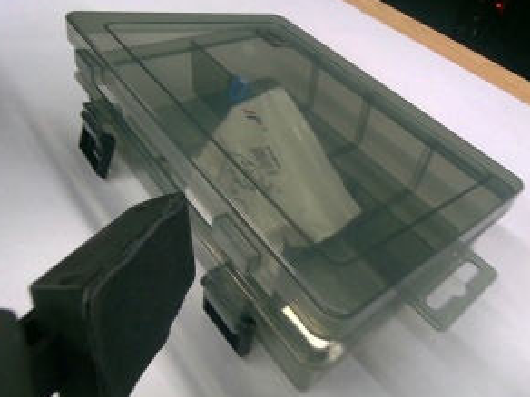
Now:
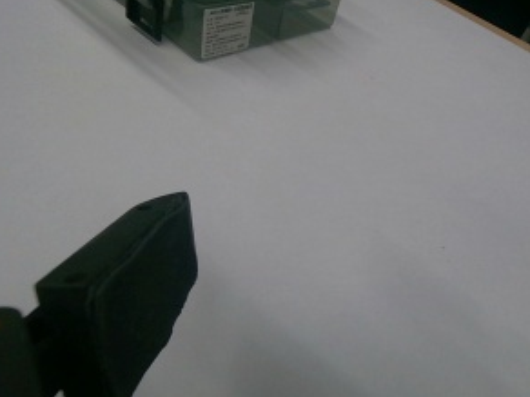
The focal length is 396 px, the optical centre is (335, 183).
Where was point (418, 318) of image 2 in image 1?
out of view
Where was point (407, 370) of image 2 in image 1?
out of view
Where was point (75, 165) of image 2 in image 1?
out of view
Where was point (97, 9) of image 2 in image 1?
hidden
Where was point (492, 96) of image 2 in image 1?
out of view
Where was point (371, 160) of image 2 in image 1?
out of view
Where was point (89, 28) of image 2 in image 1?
hidden
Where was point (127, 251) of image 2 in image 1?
on the gripper
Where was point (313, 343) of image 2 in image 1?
out of view
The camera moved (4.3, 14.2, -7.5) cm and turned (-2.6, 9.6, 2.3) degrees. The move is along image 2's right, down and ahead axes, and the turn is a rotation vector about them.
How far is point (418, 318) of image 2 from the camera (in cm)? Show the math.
Match in image 1: out of view, so can't triangulate
Estimated depth ≈ 14.9 cm
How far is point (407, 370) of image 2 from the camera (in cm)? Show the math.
Match in image 1: out of view, so can't triangulate
Estimated depth ≈ 13.3 cm
